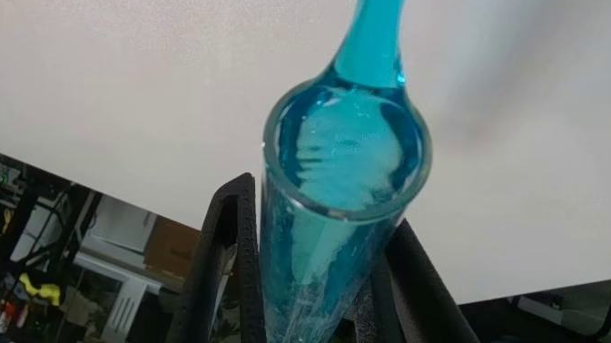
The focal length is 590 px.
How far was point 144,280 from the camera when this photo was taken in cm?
277.0

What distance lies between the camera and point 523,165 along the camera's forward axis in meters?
0.227

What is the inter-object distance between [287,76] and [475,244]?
5.92 inches

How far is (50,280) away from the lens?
191.4 centimetres

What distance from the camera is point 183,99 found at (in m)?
0.264

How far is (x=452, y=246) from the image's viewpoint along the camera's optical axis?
0.325 meters

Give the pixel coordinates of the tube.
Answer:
[327,247]

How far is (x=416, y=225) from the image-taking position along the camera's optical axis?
31.3 centimetres

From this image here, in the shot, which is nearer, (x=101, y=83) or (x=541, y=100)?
(x=541, y=100)

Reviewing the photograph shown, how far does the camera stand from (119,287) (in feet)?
9.189

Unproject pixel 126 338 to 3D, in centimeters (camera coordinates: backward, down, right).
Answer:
(-272.1, 80.7, -86.7)

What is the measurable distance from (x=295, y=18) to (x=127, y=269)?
8.862 ft

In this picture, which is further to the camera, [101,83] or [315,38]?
[101,83]

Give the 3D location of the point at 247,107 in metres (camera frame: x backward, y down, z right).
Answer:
(-0.253, -0.027, -0.025)

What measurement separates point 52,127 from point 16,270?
174.5cm

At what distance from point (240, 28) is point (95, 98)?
12.2 cm

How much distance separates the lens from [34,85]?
0.986 feet
